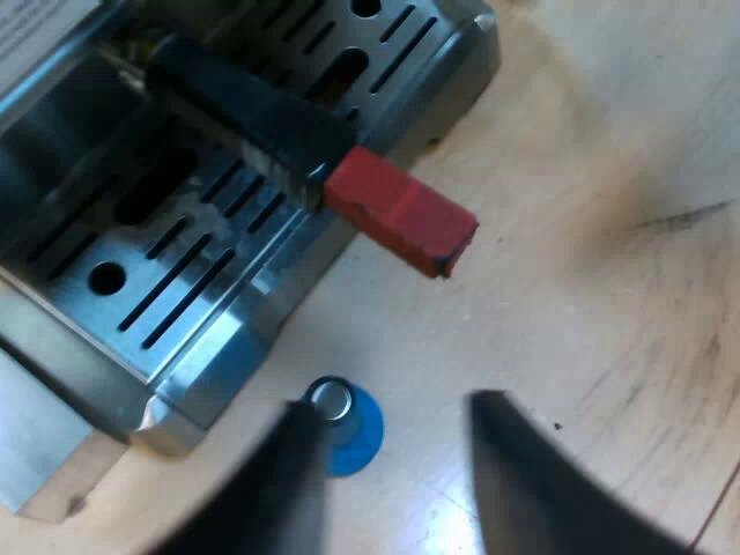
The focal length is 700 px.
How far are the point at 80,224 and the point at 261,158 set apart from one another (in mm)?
183

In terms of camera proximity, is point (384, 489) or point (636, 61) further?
point (636, 61)

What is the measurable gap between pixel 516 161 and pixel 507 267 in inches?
2.97

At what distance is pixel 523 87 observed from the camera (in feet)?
1.544

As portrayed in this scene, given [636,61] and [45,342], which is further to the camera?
[636,61]

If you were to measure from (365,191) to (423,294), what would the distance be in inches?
7.93

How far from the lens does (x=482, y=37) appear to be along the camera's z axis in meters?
0.418

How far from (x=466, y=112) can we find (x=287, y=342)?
0.635 ft

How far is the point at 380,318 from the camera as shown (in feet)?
1.333

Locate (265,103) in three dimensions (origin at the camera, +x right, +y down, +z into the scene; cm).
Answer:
(-3.6, -6.1, 22.3)

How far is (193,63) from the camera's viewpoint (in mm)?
228

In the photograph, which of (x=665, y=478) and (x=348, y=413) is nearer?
(x=348, y=413)

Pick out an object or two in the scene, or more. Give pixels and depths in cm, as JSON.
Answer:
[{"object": "blue tamper", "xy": [341, 422], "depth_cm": 31.5}]

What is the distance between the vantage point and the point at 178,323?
34.4 centimetres

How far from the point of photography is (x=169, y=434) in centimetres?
34.3

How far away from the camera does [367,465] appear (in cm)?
37.4

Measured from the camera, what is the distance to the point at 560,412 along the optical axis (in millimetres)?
386

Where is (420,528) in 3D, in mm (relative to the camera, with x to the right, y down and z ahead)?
(21, 120, 362)
